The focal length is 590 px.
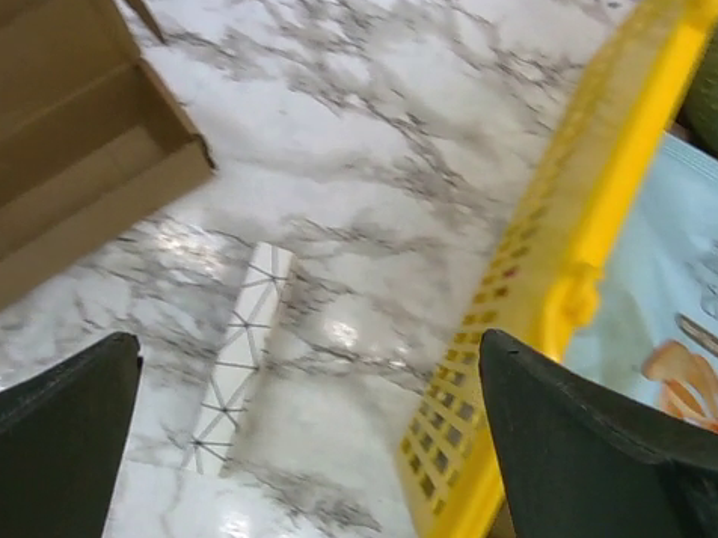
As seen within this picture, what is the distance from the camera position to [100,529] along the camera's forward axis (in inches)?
4.79

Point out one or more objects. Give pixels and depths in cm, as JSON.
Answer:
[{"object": "pale blue bag", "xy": [705, 336], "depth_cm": 33.1}, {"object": "basket", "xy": [599, 201], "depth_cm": 25.1}]

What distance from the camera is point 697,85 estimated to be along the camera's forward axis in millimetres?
367

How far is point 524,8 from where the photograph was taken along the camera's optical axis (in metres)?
0.518

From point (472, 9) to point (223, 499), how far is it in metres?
0.449

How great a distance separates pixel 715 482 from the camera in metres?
0.059

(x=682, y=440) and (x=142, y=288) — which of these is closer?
(x=682, y=440)

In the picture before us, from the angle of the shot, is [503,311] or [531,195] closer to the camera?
[503,311]

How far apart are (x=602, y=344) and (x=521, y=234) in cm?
11.6

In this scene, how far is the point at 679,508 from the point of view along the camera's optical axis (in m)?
0.065

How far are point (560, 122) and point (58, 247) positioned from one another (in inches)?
16.01

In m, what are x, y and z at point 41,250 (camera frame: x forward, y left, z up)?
(0.382, 0.211, 0.012)

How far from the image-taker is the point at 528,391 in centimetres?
11.3

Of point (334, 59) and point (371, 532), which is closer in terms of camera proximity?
point (371, 532)

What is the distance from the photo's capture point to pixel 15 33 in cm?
31.2

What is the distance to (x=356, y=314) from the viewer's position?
18.43 inches

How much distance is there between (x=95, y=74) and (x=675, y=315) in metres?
0.377

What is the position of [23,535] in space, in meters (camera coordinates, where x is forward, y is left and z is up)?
(0.090, 0.053, -0.042)
